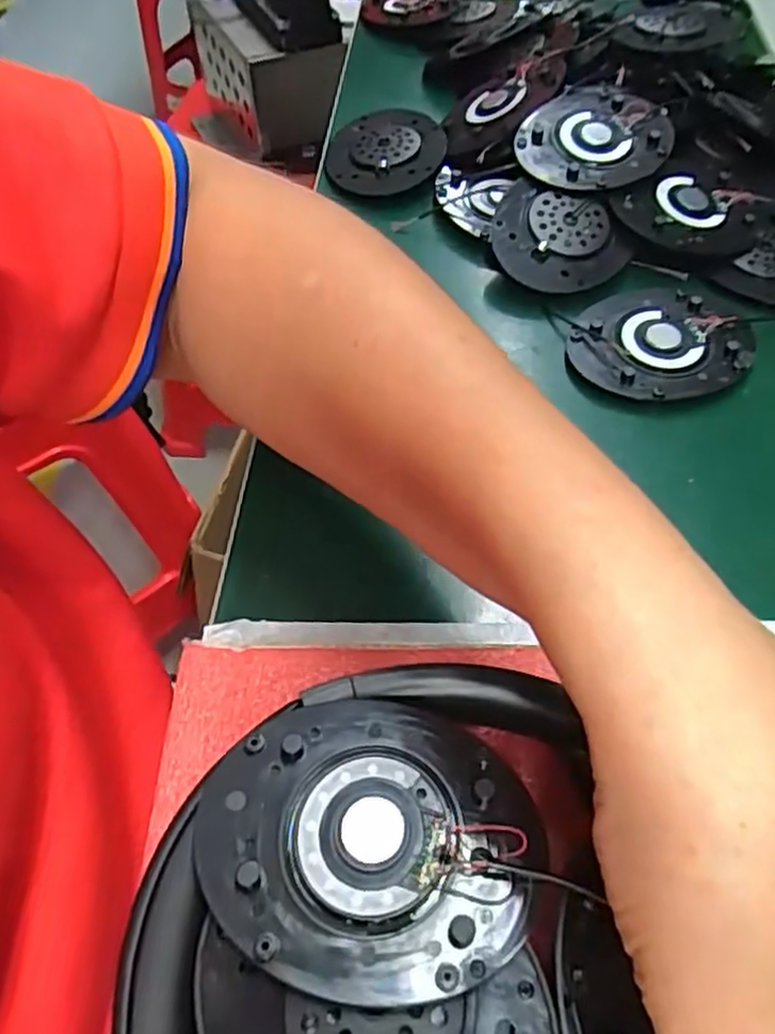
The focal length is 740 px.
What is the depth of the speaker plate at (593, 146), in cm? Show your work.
Edge pixels: (513, 139), (675, 139)
True span ~ 8.5 cm
Span in the image = 675 - 513 = 162 px
Depth = focal length * true span / span in the image = 740 * 8.5 / 162 = 38.8 cm
